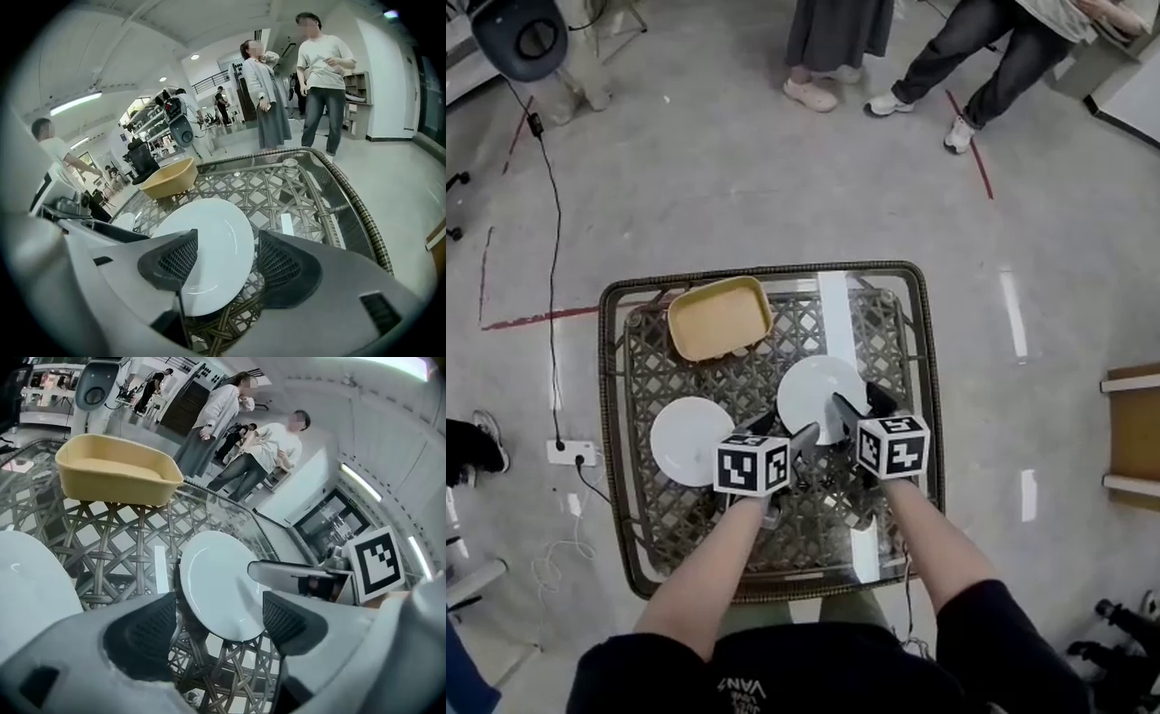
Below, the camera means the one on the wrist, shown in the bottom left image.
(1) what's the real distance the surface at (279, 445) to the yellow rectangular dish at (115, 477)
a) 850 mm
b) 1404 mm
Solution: b
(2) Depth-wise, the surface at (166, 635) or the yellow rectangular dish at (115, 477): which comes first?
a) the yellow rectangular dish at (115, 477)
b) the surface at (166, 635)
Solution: b
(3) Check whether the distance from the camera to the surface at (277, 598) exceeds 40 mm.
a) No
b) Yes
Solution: b
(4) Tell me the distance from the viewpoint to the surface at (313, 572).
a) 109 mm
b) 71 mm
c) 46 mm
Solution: a
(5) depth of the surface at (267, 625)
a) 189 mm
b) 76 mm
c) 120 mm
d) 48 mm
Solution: b
